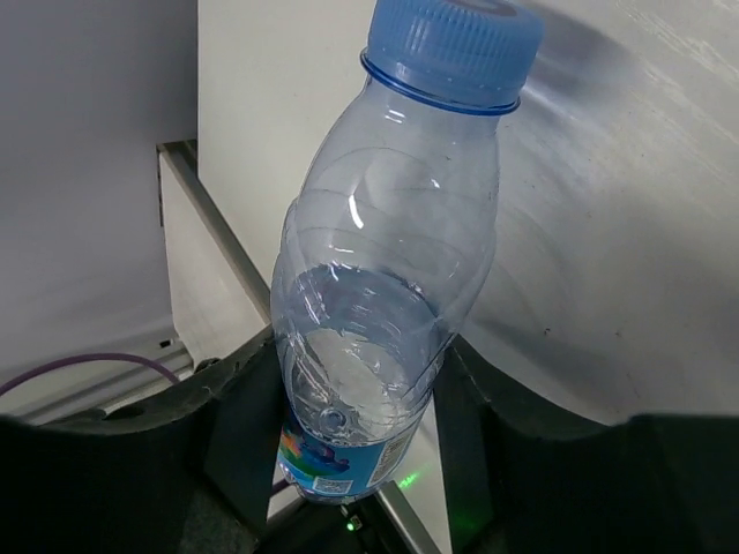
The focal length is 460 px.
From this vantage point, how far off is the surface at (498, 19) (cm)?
The camera is 7.6 centimeters from the surface at (498, 19).
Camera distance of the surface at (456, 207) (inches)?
It's 4.0 inches away.
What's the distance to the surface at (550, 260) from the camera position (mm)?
Depth: 120 millimeters.
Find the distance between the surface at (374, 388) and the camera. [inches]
Depth: 4.2 inches.
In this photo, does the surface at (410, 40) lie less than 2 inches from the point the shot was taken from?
No
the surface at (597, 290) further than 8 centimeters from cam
Yes
